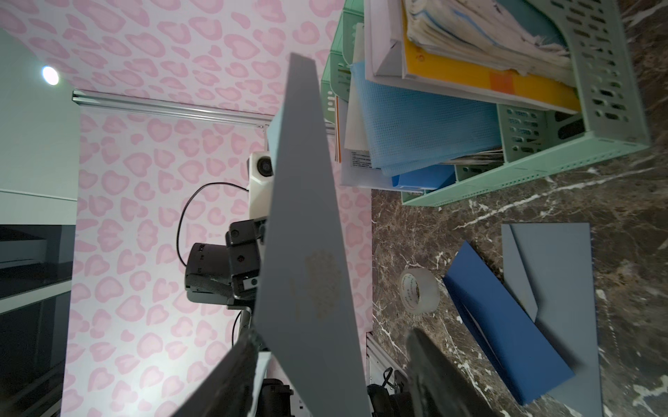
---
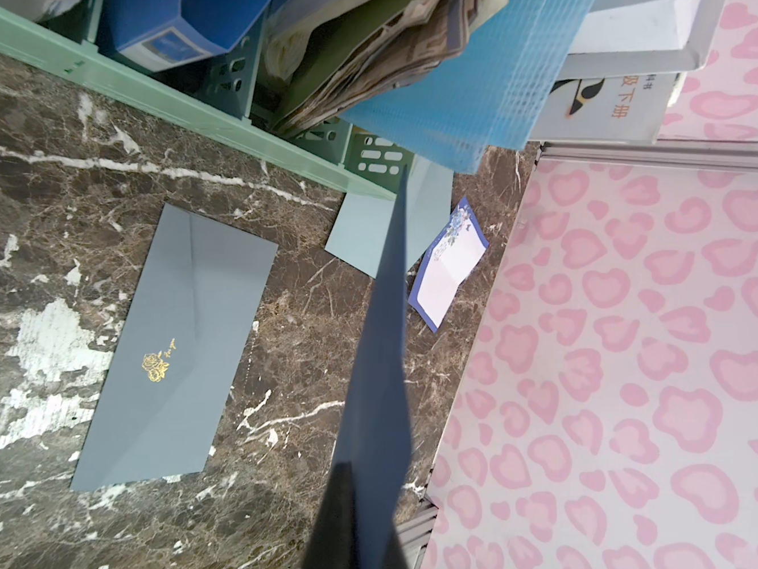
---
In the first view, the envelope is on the right.
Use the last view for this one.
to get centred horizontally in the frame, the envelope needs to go right.
